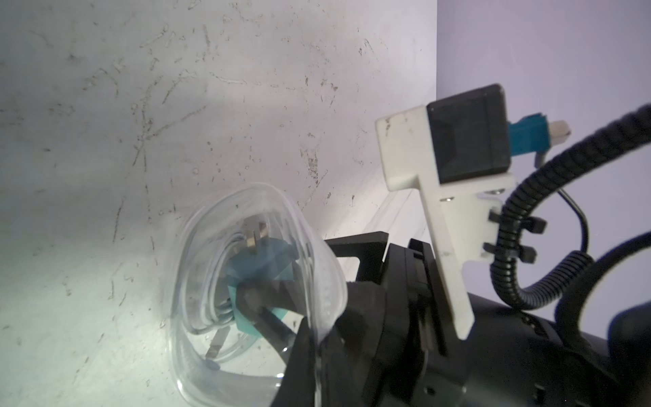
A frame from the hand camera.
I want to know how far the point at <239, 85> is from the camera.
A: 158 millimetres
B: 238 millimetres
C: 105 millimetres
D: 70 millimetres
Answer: A
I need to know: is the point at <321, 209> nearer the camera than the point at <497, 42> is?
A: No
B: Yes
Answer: B
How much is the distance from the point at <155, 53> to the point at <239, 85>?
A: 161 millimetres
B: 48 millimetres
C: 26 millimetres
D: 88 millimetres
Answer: B
